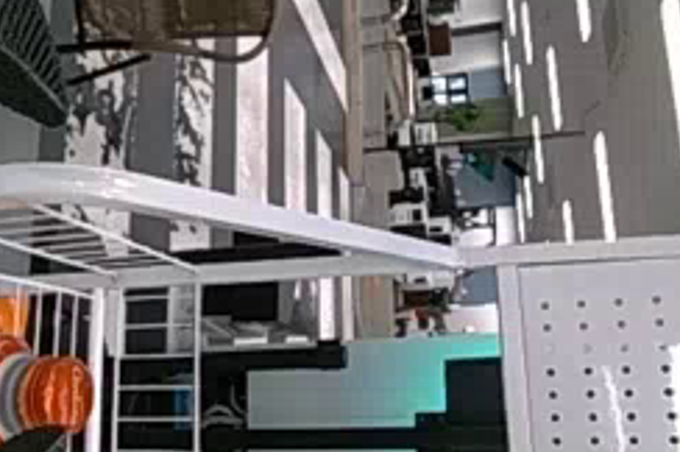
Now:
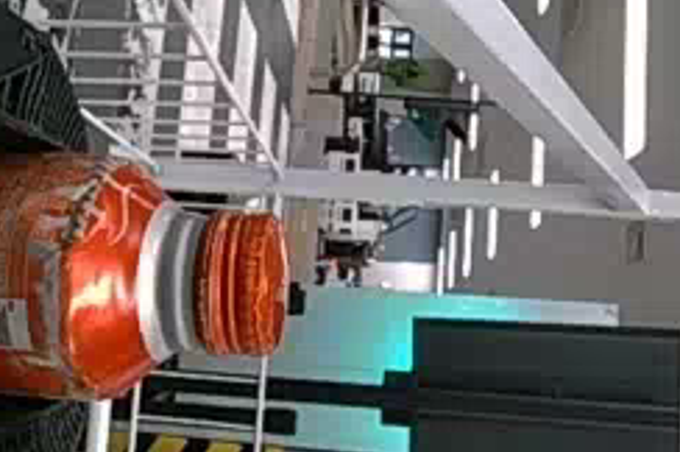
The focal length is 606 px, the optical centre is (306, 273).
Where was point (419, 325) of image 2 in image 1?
[450, 366]
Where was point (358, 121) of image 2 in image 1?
[419, 171]
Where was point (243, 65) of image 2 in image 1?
[294, 141]
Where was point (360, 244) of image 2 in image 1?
[439, 291]
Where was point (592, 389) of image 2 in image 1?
hidden
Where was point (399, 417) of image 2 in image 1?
out of view
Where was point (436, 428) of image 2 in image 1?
out of view
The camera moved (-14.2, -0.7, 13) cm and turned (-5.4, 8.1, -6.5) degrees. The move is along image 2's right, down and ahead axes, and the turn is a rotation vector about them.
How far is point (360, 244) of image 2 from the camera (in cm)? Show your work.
Same point in image 1: (439, 291)
Lens distortion: small
With the camera's turn undone = (439, 291) rotated by (5.4, -8.1, 6.5) degrees = (352, 244)
Shift in x = 352 - 360 = -8 px, too small to triangulate
Depth: about 983.8 cm
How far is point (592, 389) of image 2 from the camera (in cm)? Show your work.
Same point in image 1: hidden, so can't triangulate
Depth: about 124.5 cm
